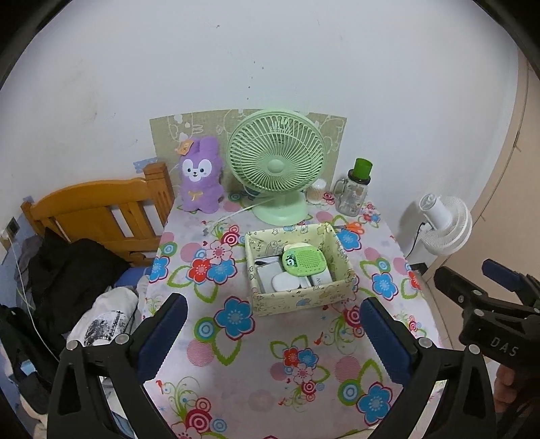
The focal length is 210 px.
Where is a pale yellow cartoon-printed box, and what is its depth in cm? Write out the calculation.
Position in the image: (261, 242)
Edges: (294, 226), (305, 308)
Apparent span = √((305 − 294)² + (308 − 226)²) = 83 px
Real span ≈ 17.7 cm
Depth = focal length × real span ÷ apparent span = 210 × 17.7 ÷ 83 = 44.8 cm
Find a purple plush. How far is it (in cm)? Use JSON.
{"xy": [201, 189], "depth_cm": 55.7}
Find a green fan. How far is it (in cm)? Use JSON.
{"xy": [276, 151], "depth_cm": 38.5}
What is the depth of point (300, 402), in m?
0.285
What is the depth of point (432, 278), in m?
1.217
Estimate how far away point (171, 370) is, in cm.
30.5
